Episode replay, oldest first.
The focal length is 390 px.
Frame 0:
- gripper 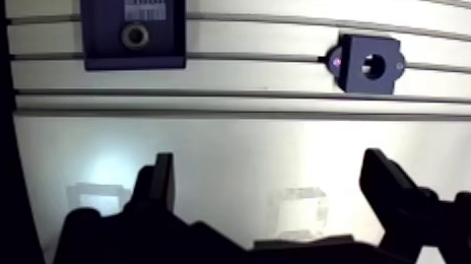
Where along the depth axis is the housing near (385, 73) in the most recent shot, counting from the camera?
49.0 cm
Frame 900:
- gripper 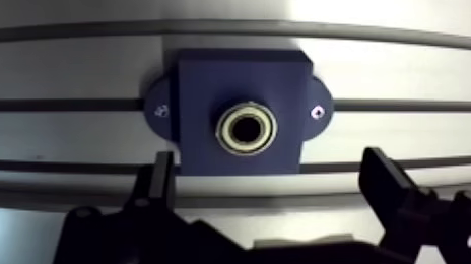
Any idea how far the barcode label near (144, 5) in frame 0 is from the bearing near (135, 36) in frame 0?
3.9 cm
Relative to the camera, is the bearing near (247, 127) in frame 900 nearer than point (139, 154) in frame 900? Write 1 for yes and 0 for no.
1
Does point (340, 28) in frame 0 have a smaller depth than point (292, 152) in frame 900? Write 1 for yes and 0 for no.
0
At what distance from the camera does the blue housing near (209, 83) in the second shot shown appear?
21.2 cm
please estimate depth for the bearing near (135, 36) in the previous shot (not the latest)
45.5 cm
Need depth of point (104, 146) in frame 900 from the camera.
25.4 cm
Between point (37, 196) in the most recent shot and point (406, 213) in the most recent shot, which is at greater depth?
point (37, 196) in the most recent shot
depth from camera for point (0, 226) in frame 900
26.7 cm
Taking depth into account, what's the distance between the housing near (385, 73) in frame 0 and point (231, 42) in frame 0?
21.0 cm
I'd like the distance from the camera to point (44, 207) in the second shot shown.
26.4 cm
